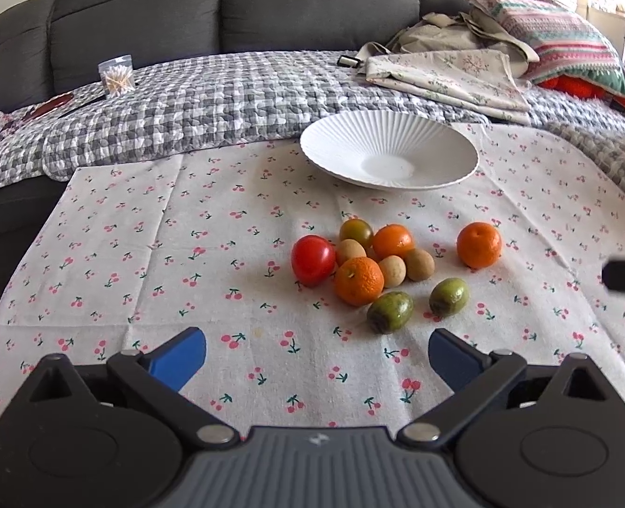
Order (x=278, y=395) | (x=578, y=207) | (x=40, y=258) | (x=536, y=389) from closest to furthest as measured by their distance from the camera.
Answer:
(x=536, y=389), (x=278, y=395), (x=40, y=258), (x=578, y=207)

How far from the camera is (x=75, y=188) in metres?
0.419

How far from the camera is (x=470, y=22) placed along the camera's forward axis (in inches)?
26.76

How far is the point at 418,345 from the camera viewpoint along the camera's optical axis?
0.237 meters

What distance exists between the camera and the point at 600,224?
1.061 feet

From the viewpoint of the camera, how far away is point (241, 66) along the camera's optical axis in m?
0.681

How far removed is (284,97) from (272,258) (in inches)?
11.89

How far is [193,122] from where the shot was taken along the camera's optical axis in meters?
0.468

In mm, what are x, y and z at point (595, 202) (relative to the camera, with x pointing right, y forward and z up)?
(375, 348, 67)

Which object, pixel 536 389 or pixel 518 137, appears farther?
pixel 518 137

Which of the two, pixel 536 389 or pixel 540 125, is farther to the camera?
pixel 540 125

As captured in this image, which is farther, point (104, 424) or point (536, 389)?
point (536, 389)

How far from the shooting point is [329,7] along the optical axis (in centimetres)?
77.9

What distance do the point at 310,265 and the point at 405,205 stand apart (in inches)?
6.14

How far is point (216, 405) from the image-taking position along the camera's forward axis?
0.209 meters

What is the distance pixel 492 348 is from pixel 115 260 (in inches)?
13.68

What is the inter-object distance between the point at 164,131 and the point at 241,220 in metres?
0.231

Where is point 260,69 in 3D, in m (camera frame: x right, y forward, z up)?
(-0.106, 0.630, 0.369)

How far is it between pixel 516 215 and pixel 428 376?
9.36 inches

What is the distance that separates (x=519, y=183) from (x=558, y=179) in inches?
2.74

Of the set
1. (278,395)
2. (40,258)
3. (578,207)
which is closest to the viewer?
(278,395)

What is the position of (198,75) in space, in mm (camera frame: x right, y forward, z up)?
(-234, 622, 363)

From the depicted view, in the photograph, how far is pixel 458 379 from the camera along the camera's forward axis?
0.106 m
